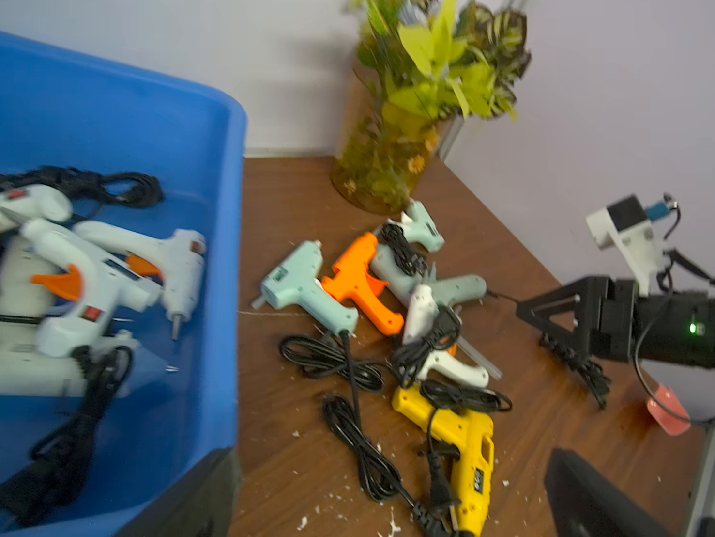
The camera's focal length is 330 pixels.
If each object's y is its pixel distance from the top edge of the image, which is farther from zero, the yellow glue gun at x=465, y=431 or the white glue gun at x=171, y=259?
the yellow glue gun
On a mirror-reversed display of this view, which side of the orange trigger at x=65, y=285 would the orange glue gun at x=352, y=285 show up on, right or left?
left
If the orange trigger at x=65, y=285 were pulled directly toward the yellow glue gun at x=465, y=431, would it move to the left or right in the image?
right
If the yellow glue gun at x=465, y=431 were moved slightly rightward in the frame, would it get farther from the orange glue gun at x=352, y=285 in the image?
yes
